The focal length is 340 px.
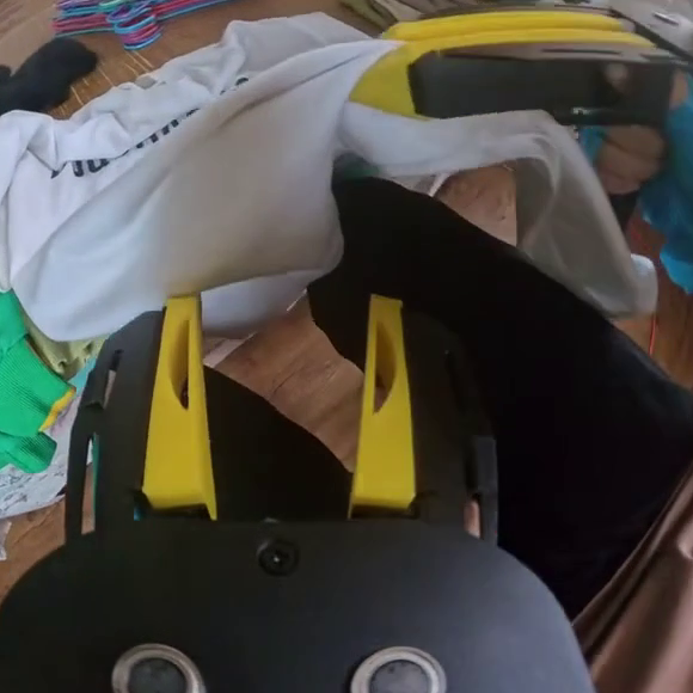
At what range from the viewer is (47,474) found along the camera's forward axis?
472mm

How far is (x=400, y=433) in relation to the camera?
0.259ft

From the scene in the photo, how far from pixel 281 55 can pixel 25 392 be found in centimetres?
54.6

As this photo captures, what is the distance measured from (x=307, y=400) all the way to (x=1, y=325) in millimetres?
784

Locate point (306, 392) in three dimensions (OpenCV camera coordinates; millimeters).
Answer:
(-110, 131, 950)

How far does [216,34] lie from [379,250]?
23.34 inches

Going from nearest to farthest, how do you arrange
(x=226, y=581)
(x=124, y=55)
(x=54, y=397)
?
1. (x=226, y=581)
2. (x=54, y=397)
3. (x=124, y=55)

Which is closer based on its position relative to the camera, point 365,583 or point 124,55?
point 365,583

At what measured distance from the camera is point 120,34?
349mm

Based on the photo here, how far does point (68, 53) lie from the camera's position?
30.4 cm

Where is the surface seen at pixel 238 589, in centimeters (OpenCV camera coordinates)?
(-1.6, 4.0, 4.6)

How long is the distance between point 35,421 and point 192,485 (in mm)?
353

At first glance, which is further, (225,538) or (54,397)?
(54,397)

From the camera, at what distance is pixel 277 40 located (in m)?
0.35

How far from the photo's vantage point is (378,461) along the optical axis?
0.07m

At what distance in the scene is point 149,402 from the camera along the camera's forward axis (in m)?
0.07

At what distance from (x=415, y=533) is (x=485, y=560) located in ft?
0.05

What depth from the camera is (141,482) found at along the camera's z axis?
0.06 meters

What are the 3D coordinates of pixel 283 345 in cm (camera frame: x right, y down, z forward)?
(-17.8, 0.0, 95.4)

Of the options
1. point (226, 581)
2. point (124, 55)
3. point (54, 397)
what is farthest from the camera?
point (124, 55)

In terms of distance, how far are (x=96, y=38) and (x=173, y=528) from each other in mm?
949

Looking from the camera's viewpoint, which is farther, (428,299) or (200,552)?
(428,299)

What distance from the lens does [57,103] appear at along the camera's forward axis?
1.112 ft
